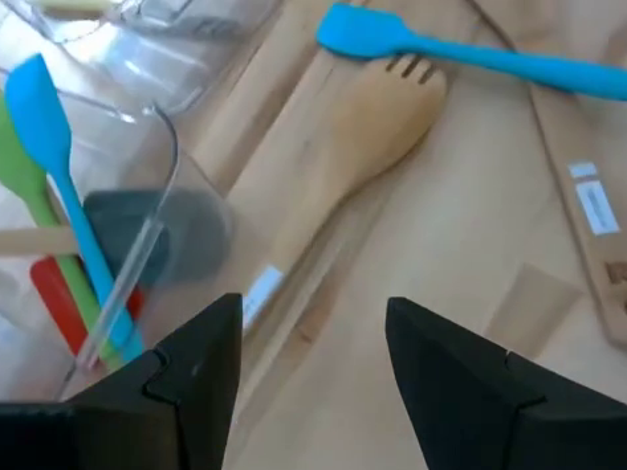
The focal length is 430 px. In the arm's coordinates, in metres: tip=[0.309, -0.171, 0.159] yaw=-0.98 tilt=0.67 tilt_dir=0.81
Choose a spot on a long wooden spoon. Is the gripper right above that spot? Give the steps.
Long wooden spoon: pixel (587, 219)
Where the gripper would land: (334, 350)
Offset right in the image ~ 0.139 m
Offset up in the image ~ 0.065 m
Image right, in the arm's axes = (cos(yaw), sin(yaw)) = (cos(-0.98), sin(-0.98)) = (0.557, -0.830)
Image up, in the arm's axes = (-sin(yaw), cos(yaw)) = (0.830, 0.557)
Move = offset right * image right + offset up * image up = 0.139 * (0.557, -0.830) + 0.065 * (0.830, 0.557) = (0.131, -0.079) m
Target = tip + move = (0.309, -0.171) + (0.131, -0.079) = (0.440, -0.250) m
Length of the move = sqrt(0.131**2 + (-0.079)**2) = 0.153 m
Lined up (within 0.02 m)? 0.153 >= 0.02, so no
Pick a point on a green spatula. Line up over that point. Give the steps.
Green spatula: pixel (8, 148)
Where the gripper would land: (334, 350)
Offset right in the image ~ -0.189 m
Offset up in the image ~ 0.116 m
Image right, in the arm's axes = (cos(yaw), sin(yaw)) = (cos(-0.98), sin(-0.98)) = (0.557, -0.830)
Image up, in the arm's axes = (-sin(yaw), cos(yaw)) = (0.830, 0.557)
Move = offset right * image right + offset up * image up = -0.189 * (0.557, -0.830) + 0.116 * (0.830, 0.557) = (-0.009, 0.221) m
Target = tip + move = (0.309, -0.171) + (-0.009, 0.221) = (0.300, 0.050) m
Length of the move = sqrt((-0.009)**2 + 0.221**2) = 0.221 m
Lined up before moving (within 0.02 m)? 0.221 >= 0.02, so no
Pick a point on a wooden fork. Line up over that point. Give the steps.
Wooden fork: pixel (375, 126)
Where the gripper would land: (334, 350)
Offset right in the image ~ 0.033 m
Offset up in the image ~ 0.141 m
Image right, in the arm's axes = (cos(yaw), sin(yaw)) = (cos(-0.98), sin(-0.98)) = (0.557, -0.830)
Image up, in the arm's axes = (-sin(yaw), cos(yaw)) = (0.830, 0.557)
Move = offset right * image right + offset up * image up = 0.033 * (0.557, -0.830) + 0.141 * (0.830, 0.557) = (0.135, 0.051) m
Target = tip + move = (0.309, -0.171) + (0.135, 0.051) = (0.444, -0.120) m
Length of the move = sqrt(0.135**2 + 0.051**2) = 0.144 m
Lined up before moving (within 0.02 m)? 0.144 >= 0.02, so no
